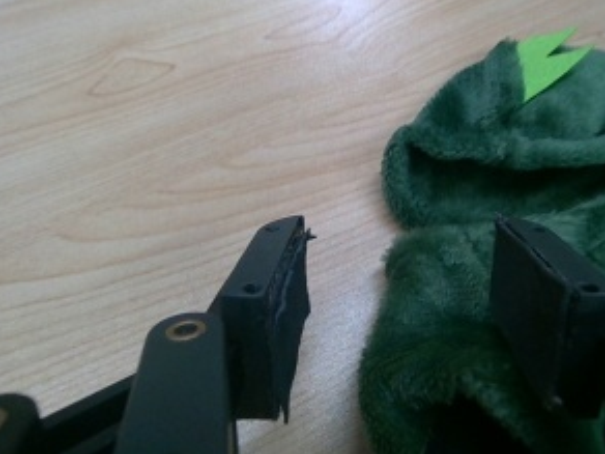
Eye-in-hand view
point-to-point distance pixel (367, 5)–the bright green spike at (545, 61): 84 millimetres.
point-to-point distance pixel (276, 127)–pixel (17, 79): 95 millimetres.
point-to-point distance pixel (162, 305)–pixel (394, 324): 68 millimetres.
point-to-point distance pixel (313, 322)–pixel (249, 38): 118 millimetres.
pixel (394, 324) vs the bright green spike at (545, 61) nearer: Pixel (394, 324).
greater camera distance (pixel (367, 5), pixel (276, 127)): Pixel (367, 5).
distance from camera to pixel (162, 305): 135 millimetres.
